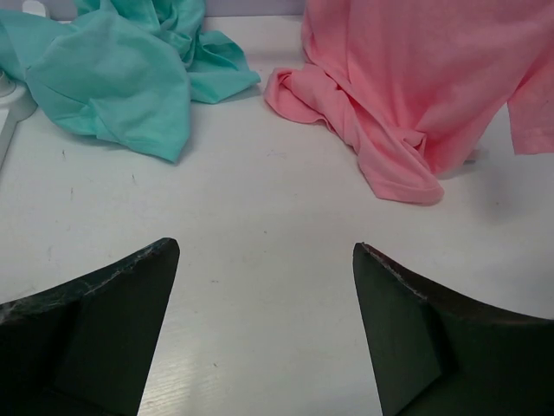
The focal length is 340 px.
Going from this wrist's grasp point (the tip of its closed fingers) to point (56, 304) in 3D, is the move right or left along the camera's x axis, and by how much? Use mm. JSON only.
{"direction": "left", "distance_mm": 44}

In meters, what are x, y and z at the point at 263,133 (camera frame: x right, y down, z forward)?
(-0.018, -0.105, 0.456)

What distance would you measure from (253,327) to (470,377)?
0.28 meters

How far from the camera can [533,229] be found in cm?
44.2

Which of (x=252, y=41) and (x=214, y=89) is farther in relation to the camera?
(x=252, y=41)

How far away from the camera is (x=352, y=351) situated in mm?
325

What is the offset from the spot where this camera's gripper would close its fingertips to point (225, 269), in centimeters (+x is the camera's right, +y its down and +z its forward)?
(-4.7, 4.3, 19.8)

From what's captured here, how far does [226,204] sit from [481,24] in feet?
1.05

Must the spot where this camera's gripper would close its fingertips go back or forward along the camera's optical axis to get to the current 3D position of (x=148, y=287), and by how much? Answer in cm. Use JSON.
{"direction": "back", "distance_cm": 2.9}

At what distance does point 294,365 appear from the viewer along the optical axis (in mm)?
310

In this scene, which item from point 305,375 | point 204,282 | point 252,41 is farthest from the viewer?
point 252,41

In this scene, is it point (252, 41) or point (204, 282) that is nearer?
point (204, 282)

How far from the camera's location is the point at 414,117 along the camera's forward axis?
45.6 cm

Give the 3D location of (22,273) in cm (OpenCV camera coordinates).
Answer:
(-23.7, 5.8, 31.4)

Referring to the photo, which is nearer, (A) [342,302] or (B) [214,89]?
(A) [342,302]

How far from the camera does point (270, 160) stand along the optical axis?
1.420 feet

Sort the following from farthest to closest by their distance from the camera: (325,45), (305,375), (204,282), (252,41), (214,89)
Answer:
(252,41), (325,45), (214,89), (204,282), (305,375)

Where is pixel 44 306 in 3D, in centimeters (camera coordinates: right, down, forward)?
(-5.2, 2.1, 7.5)

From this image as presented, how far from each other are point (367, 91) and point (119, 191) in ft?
1.20

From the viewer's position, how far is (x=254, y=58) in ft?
1.76

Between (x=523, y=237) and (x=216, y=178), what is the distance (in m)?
0.40

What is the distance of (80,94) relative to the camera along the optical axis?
36.5 centimetres

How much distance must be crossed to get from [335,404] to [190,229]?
219mm

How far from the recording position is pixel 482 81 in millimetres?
347

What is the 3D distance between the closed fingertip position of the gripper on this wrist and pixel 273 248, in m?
0.22

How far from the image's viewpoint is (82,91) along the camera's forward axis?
0.36 m

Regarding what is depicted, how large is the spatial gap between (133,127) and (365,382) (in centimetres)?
36.4
